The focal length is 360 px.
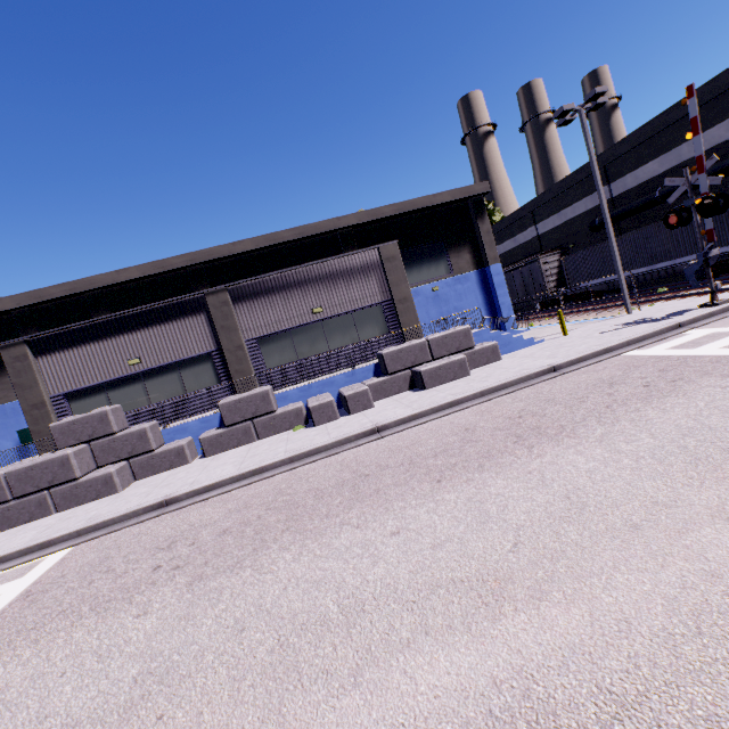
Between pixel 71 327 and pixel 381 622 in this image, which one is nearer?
pixel 381 622

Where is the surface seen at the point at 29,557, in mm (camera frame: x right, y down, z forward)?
(-8197, 4718, 8906)

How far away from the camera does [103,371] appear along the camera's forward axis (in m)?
15.2

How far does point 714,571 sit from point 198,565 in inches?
266

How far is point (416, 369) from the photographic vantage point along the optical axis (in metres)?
14.2

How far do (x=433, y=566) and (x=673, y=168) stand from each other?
31724 millimetres

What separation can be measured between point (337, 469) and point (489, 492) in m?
4.07

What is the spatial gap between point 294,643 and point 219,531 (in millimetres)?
4058

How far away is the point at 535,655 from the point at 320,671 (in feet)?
6.35

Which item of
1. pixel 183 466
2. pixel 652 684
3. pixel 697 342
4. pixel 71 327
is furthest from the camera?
pixel 71 327

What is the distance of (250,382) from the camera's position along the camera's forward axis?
1608 cm

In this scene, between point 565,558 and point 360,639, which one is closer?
point 360,639

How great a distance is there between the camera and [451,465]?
7109 millimetres

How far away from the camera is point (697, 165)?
41.9 ft

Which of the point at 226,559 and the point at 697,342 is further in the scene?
the point at 697,342

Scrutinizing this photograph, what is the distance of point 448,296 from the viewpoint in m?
26.6

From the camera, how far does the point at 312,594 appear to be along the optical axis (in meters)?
4.55

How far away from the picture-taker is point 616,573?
3.53 m

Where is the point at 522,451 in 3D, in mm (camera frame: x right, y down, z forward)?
(2935, 1621, 6781)

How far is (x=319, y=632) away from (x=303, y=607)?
0.52 metres

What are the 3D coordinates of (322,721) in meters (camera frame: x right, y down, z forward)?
(-0.34, 2.90, 2.96)

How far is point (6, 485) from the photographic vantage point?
453 inches

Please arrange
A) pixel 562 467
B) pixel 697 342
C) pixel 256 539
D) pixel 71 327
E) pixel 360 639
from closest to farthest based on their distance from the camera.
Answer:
pixel 360 639
pixel 562 467
pixel 256 539
pixel 697 342
pixel 71 327
